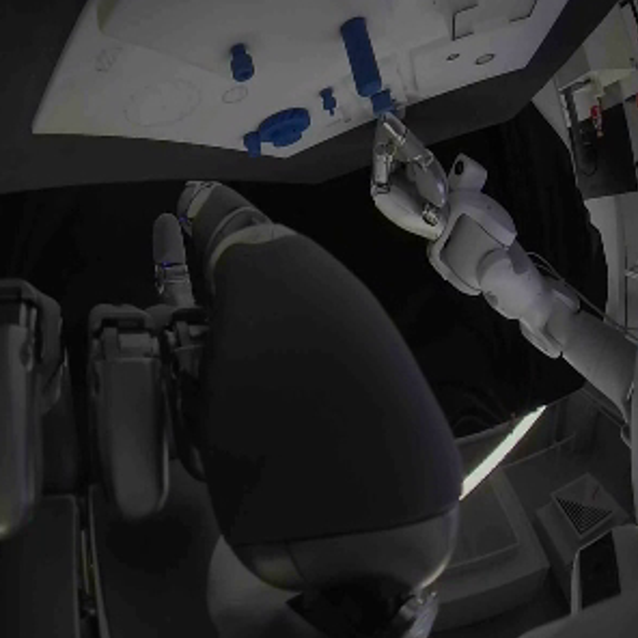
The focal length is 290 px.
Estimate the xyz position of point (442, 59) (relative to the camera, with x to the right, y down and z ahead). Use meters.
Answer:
(0.134, -0.191, 0.228)

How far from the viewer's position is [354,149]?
551mm

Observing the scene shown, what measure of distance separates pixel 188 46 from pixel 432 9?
17.8cm

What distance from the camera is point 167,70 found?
0.14 meters

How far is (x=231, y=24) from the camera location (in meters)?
0.11

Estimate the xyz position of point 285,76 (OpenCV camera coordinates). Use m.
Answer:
(-0.017, -0.140, 0.179)

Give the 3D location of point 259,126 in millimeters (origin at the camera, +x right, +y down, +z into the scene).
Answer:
(-59, -173, 287)

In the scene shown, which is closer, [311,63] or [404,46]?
[311,63]

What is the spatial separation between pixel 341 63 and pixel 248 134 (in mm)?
133

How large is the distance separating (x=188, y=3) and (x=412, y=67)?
236 mm

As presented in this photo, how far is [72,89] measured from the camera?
0.10 m

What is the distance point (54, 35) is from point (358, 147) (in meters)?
0.54

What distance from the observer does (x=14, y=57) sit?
0.204ft

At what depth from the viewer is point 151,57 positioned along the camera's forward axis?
0.394 ft

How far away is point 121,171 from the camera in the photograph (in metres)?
0.26

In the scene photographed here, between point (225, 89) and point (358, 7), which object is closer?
point (358, 7)

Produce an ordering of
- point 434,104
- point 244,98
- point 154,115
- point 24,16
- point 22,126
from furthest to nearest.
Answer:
point 434,104 > point 244,98 > point 154,115 > point 22,126 > point 24,16

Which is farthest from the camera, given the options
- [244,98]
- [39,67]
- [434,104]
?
[434,104]

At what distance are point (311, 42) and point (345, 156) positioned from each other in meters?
0.47

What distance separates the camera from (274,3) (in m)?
0.11

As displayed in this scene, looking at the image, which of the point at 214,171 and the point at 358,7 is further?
the point at 214,171

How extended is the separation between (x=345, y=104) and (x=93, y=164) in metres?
0.29

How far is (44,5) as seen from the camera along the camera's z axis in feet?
0.18
